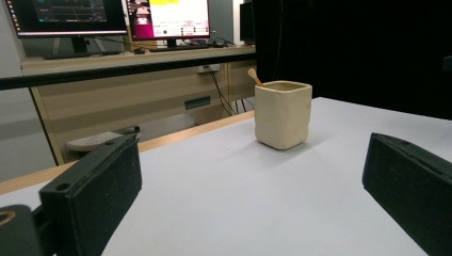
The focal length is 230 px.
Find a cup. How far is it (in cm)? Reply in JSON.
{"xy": [283, 98], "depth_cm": 36.8}
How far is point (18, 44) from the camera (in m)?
1.313
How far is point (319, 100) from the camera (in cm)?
70.4
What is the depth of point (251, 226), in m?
0.250
